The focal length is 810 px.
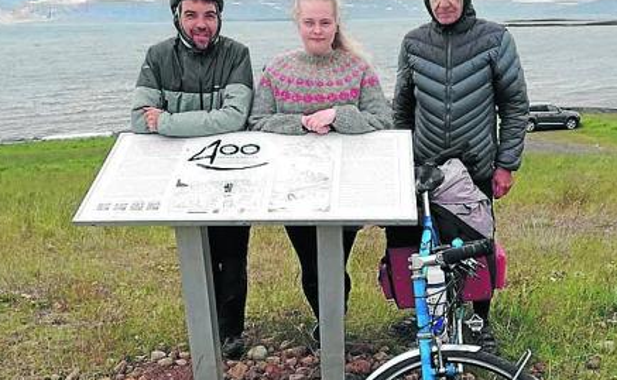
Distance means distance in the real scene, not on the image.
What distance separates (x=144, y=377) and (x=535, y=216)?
7.36 metres

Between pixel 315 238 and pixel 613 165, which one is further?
pixel 613 165

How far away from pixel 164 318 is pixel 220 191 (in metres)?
2.23

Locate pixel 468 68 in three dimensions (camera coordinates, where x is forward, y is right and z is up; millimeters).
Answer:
(4411, 873, 664)

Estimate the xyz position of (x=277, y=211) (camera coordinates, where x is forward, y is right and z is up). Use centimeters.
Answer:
(389, -15, -10)

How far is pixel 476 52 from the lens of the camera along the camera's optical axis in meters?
4.40

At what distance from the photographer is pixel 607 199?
41.2 ft

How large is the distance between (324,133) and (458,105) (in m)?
0.78

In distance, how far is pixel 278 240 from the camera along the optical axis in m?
9.35

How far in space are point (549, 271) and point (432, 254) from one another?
12.6 ft

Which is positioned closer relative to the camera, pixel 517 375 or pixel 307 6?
pixel 517 375

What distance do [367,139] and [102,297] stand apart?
3431 mm

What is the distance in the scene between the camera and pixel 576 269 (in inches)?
270

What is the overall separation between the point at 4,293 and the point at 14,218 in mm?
4406

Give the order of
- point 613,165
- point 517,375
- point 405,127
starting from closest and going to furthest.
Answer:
1. point 517,375
2. point 405,127
3. point 613,165

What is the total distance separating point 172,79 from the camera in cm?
450

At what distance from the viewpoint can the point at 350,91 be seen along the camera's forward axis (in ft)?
14.3

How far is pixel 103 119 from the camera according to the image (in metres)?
54.7

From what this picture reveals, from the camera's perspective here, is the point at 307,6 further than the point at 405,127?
No

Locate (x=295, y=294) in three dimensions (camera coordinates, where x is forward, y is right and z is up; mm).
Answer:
(6386, -99, -824)

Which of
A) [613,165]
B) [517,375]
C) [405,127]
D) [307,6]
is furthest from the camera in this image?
[613,165]

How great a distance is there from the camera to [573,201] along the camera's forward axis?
487 inches

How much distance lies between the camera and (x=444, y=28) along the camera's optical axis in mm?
4455
